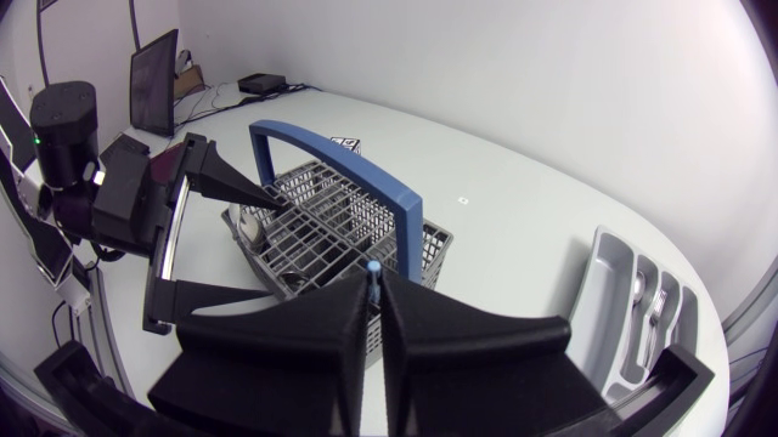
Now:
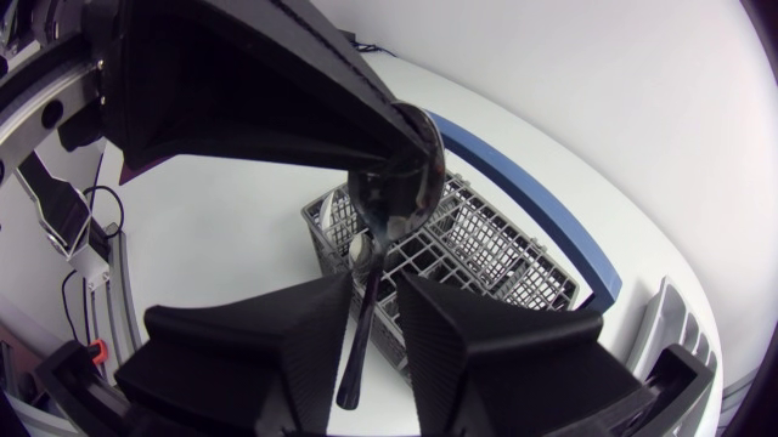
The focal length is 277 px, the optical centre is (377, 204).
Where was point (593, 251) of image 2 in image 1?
[382, 178]
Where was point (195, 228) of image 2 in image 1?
hidden
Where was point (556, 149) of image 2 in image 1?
[471, 142]
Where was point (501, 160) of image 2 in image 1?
[313, 138]
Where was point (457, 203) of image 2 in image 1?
[337, 191]
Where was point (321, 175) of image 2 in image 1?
hidden
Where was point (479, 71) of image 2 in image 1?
[393, 88]
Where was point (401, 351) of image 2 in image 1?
hidden
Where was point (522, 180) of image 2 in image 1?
[324, 145]
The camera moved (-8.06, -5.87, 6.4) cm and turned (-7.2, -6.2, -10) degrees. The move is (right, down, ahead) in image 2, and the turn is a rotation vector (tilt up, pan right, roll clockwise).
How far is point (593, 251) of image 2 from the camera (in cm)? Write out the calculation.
Match in image 1: (382, 178)
Lens distortion: too large to triangulate
Depth ≈ 10.4 cm
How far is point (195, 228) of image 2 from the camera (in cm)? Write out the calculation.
Match in image 1: hidden, so can't triangulate
Depth ≈ 35.7 cm
